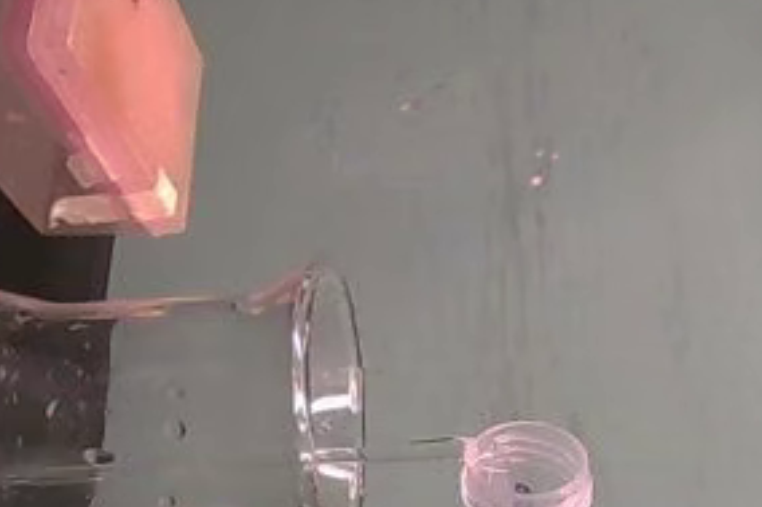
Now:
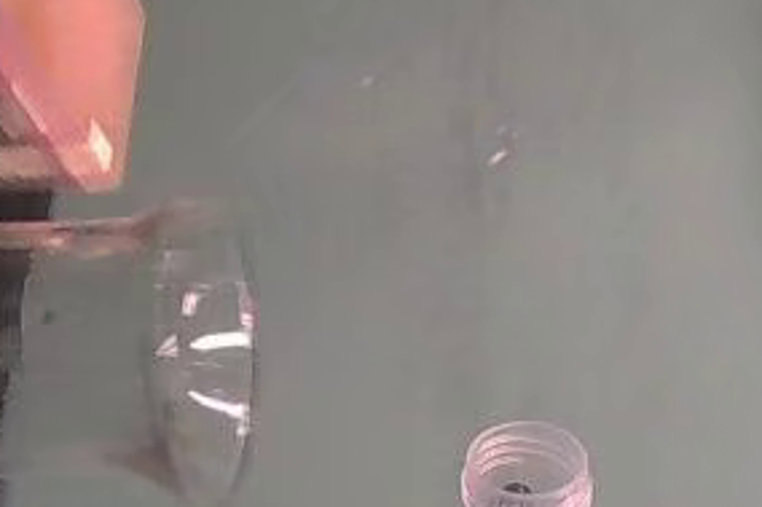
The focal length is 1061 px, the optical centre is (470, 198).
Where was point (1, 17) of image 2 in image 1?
[76, 75]
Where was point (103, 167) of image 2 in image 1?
[168, 212]
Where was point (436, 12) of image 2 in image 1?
[471, 39]
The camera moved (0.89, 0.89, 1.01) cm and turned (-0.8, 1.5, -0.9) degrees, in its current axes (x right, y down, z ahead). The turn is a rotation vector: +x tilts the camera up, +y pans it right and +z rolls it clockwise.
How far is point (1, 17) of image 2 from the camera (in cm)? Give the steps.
In image 1: (76, 75)
Lens distortion: small
Corrected for the turn = (76, 75) rotated by (0.8, -1.5, 0.9) degrees = (45, 52)
Disparity in x = 45 - 1 = 44 px
Pixels from centre = 45 - 470 = -425 px
Depth = (focal length * move right - pixels from centre * move ahead) / disparity = (1061 * 0.89 - (-425) * 1.01) / 44 = (944.29 - (-429.25)) / 44 = 1373.54 / 44 = 31.2 cm
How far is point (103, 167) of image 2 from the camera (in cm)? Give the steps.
In image 1: (168, 212)
Lens distortion: small
Corrected for the turn = (168, 212) rotated by (0.8, -1.5, 0.9) degrees = (138, 192)
Disparity in x = 138 - 103 = 35 px
Pixels from centre = 138 - 470 = -332 px
Depth = (focal length * move right - pixels from centre * move ahead) / disparity = (1061 * 0.89 - (-332) * 1.01) / 35 = (944.29 - (-335.32)) / 35 = 1279.61 / 35 = 36.6 cm
